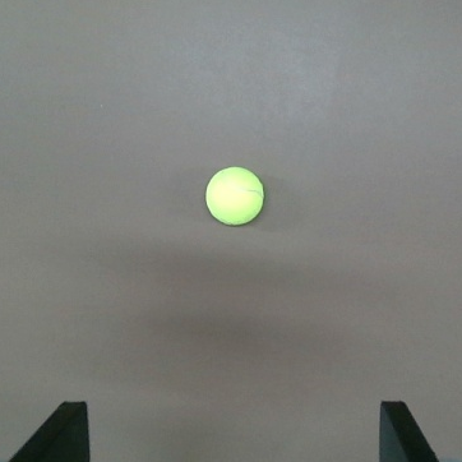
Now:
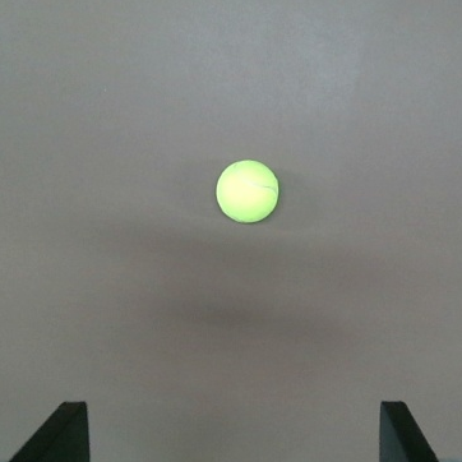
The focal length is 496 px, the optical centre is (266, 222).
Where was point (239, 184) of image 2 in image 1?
[226, 189]
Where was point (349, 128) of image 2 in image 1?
[327, 135]
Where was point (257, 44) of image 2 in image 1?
[240, 59]
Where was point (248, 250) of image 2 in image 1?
[237, 252]
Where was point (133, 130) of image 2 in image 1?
[127, 142]
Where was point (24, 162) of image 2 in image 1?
[26, 174]
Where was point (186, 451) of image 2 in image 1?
[183, 445]
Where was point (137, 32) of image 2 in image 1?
[129, 51]
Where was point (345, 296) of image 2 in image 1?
[329, 293]
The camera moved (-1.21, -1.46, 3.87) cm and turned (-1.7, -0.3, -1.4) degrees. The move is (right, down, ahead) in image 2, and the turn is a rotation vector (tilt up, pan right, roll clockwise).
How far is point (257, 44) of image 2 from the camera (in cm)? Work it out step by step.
In image 1: (240, 59)
Lens distortion: small
With the camera's turn undone = (240, 59) rotated by (1.7, 0.3, 1.4) degrees = (247, 42)
Parallax in x = 247 - 257 = -10 px
Pixels from centre = 247 - 266 = -19 px
Depth = (focal length * move right - pixels from centre * move ahead) / parallax = (496 * (-1.21) - (-19) * 3.87) / (-10) = (-600.16 - (-73.53)) / (-10) = -526.63 / (-10) = 52.7 cm
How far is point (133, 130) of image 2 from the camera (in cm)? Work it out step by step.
In image 1: (127, 142)
Lens distortion: small
With the camera's turn undone = (127, 142) rotated by (1.7, 0.3, 1.4) degrees = (131, 124)
Parallax in y = 124 - 130 = -6 px, too small to triangulate
Depth by eye ~ 55.3 cm
